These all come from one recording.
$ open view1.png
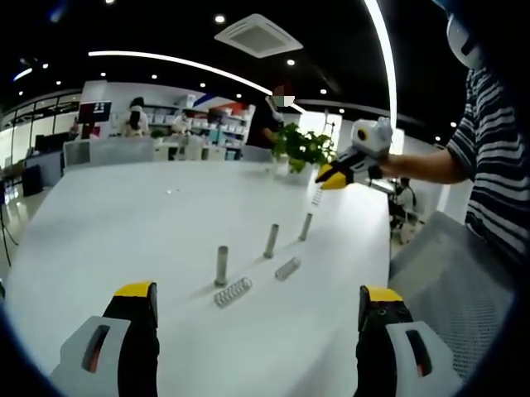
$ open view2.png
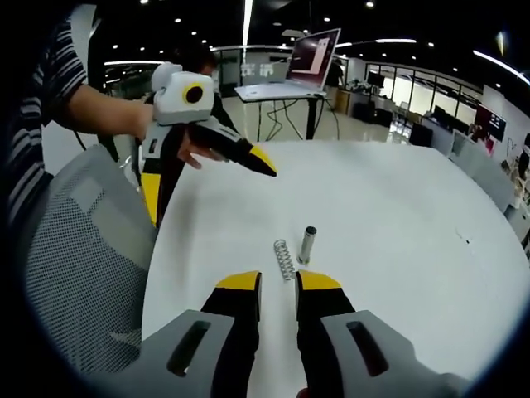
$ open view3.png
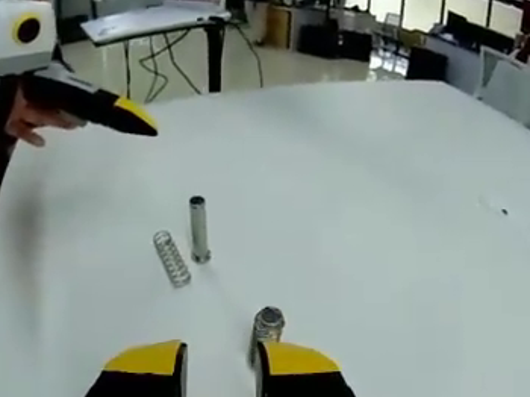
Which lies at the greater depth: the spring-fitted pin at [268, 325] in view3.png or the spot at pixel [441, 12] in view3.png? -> The spot at pixel [441, 12] in view3.png.
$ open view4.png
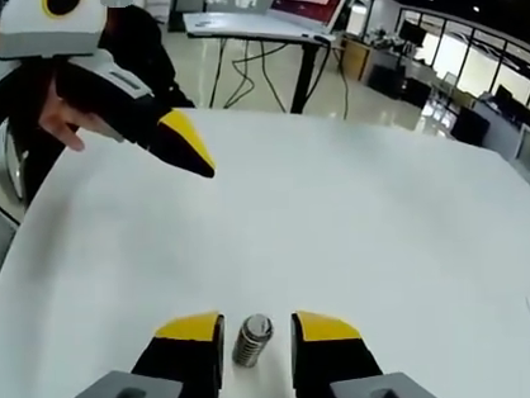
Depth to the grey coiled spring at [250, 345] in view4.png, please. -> Approximately 11.9cm.
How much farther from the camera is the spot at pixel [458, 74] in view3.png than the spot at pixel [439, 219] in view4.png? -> 333.0cm.
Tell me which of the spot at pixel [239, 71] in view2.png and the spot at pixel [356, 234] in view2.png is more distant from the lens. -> The spot at pixel [239, 71] in view2.png.
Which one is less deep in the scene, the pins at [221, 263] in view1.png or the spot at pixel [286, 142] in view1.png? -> The pins at [221, 263] in view1.png.
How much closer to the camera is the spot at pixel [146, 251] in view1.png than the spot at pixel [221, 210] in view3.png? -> 8.4cm.
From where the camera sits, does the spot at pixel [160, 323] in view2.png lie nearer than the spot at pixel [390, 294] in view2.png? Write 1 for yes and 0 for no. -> 1
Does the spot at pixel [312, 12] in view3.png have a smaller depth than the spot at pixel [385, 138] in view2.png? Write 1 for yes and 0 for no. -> 0
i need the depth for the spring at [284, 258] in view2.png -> Approximately 20.7cm.
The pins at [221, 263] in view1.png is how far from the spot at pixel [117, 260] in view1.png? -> Approximately 16.5cm.
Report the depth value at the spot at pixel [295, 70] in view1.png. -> Approximately 308.5cm.
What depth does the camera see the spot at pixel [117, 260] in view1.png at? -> Approximately 18.3cm.
